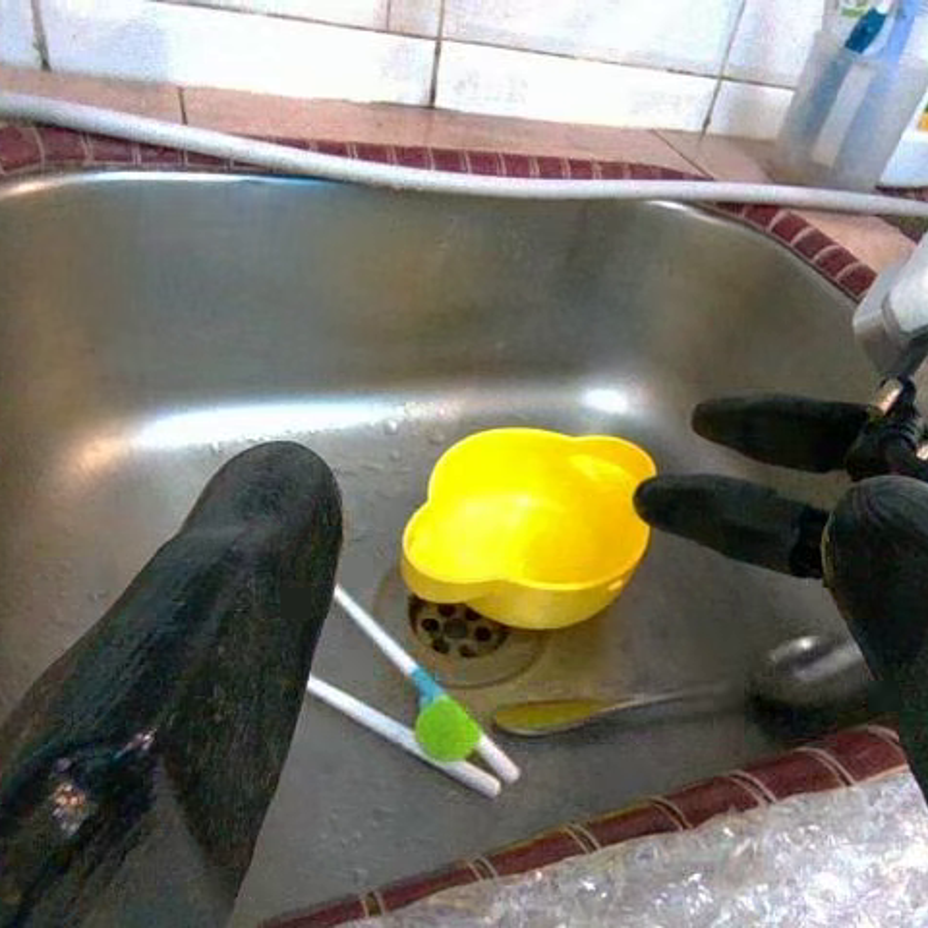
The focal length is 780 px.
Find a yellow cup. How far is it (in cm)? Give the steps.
Location: (530, 532)
Edges: (517, 625), (535, 429)
Span in the image = sqrt((535 - 517)**2 + (625 - 429)**2) = 197 px
Physical span ~ 9.3 cm
Distance = focal length * physical span / span in the image = 780 * 9.3 / 197 = 36.8 cm
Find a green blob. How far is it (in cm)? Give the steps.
Location: (447, 733)
Edges: (422, 708), (468, 755)
Span in the image = sqrt((468 - 422)**2 + (755 - 708)**2) = 66 px
Physical span ~ 2.6 cm
Distance = focal length * physical span / span in the image = 780 * 2.6 / 66 = 30.7 cm
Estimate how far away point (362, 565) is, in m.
0.368
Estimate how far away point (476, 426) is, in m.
0.458
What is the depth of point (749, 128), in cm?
52.3
